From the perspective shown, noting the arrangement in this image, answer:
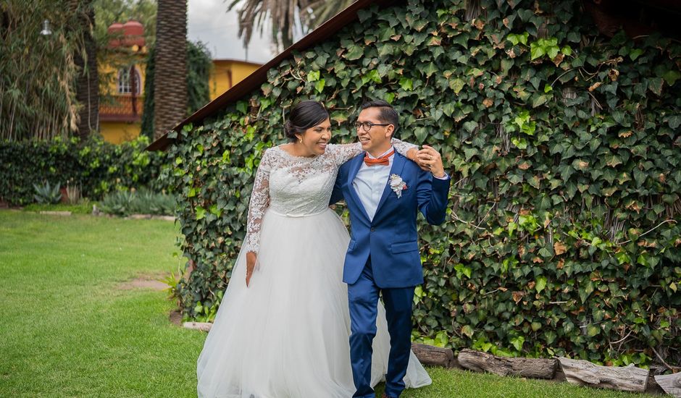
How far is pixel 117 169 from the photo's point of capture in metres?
15.6

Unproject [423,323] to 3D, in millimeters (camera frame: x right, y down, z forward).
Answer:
(695, 1047, 5555)

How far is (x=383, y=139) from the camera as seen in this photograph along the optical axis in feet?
13.9

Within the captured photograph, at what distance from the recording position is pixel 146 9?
4228 centimetres

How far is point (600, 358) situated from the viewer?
16.8 feet

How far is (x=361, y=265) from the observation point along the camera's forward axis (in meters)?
4.14

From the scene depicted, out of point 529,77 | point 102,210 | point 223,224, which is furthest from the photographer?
point 102,210

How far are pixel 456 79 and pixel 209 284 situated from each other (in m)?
3.03

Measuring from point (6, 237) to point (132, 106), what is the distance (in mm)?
26104

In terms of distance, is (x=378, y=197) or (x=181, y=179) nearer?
(x=378, y=197)

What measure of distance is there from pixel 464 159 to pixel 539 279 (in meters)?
1.11

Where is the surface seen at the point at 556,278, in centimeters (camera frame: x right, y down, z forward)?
(167, 62, 515)

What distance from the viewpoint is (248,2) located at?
24.3 metres

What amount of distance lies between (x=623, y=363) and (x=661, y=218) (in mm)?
1127

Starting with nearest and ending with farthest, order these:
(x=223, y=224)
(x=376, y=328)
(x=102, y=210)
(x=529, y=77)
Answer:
(x=376, y=328), (x=529, y=77), (x=223, y=224), (x=102, y=210)

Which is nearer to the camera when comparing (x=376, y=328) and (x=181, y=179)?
(x=376, y=328)

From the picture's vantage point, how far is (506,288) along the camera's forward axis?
5293 mm

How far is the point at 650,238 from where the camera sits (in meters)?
4.89

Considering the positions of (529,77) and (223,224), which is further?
(223,224)

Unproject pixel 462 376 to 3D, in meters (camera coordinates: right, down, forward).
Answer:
(0.92, 1.34, 5.00)

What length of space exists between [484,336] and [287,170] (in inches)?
87.7

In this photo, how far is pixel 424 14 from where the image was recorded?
5332 millimetres

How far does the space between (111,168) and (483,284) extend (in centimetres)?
1217
